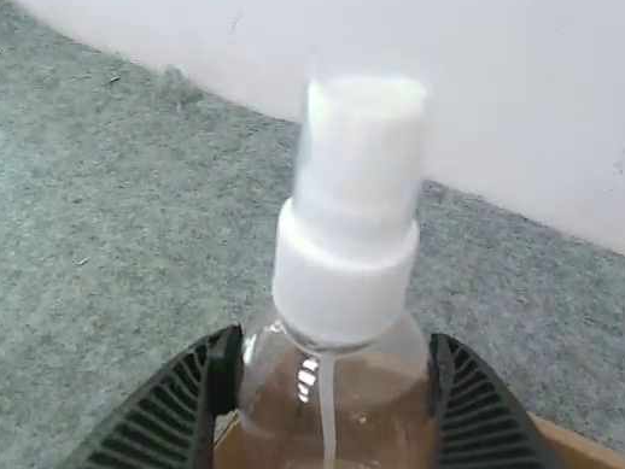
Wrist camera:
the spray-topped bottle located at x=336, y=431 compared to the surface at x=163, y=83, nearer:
The spray-topped bottle located at x=336, y=431
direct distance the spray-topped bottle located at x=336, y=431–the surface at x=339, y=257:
4.5 cm
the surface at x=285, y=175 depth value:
30.5 cm
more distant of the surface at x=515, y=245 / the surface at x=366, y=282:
The surface at x=515, y=245
